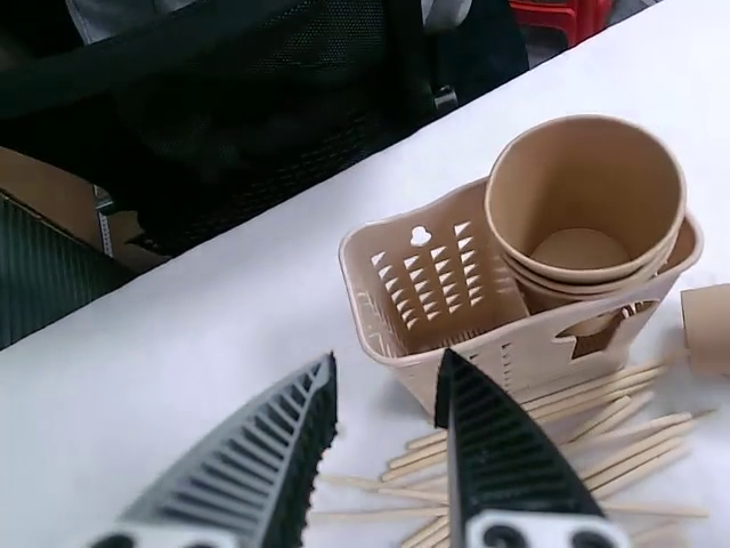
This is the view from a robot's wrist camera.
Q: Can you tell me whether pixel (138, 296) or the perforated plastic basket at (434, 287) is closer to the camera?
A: the perforated plastic basket at (434, 287)
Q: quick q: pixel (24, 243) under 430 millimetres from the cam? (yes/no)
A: no
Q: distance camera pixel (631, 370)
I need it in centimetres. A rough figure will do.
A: 33 centimetres
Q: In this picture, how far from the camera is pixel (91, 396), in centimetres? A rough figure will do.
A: 43 centimetres
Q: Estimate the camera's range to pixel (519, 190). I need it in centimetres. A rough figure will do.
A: 24 centimetres
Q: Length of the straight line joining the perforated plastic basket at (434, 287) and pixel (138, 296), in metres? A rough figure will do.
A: 0.28 metres
